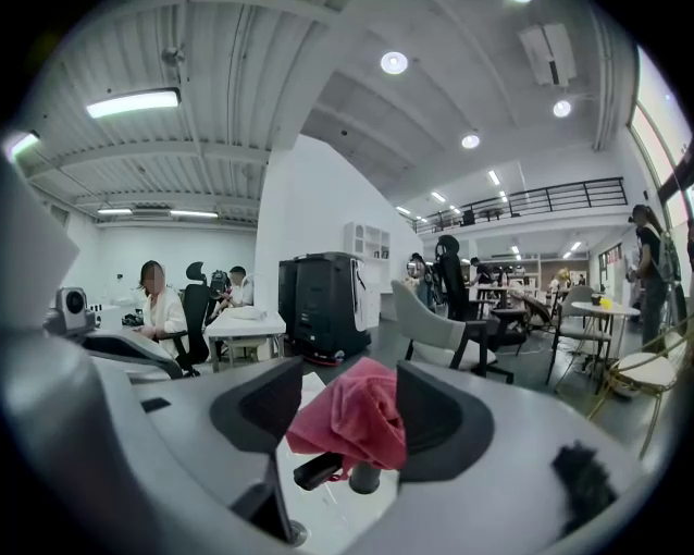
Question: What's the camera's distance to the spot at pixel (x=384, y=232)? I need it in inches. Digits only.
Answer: 128.2

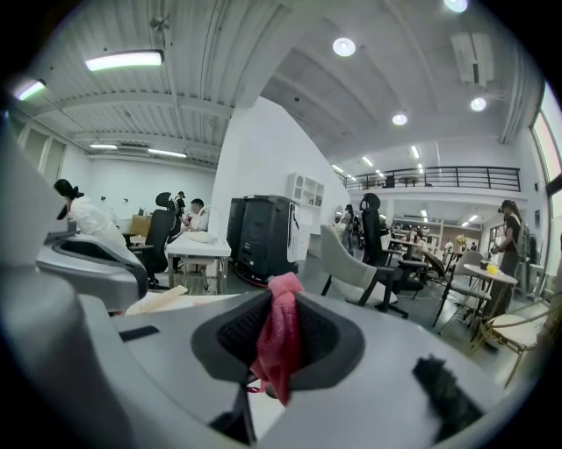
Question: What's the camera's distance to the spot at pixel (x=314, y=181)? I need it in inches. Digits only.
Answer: 120.4

